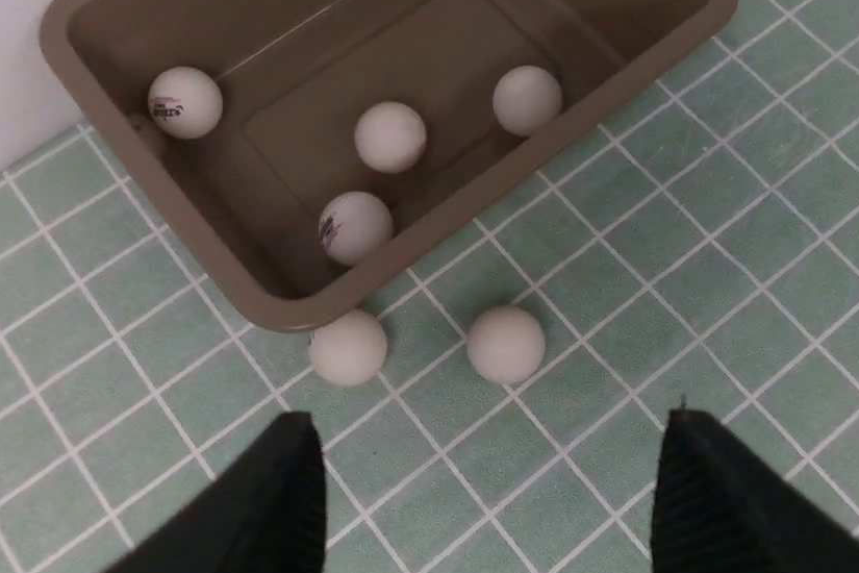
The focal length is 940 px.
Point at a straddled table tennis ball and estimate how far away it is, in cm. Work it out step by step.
Position in the image: (527, 96)
Edges: (498, 120), (554, 77)
Size in the image = √((554 − 498)² + (120 − 77)²) = 71 px
Real size ≈ 4.0 cm
Depth = focal length × real size ÷ size in the image = 940 × 4.0 ÷ 71 = 53.0 cm
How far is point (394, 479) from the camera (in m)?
0.472
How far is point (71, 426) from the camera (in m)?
0.483
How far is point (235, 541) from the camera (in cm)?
8.5
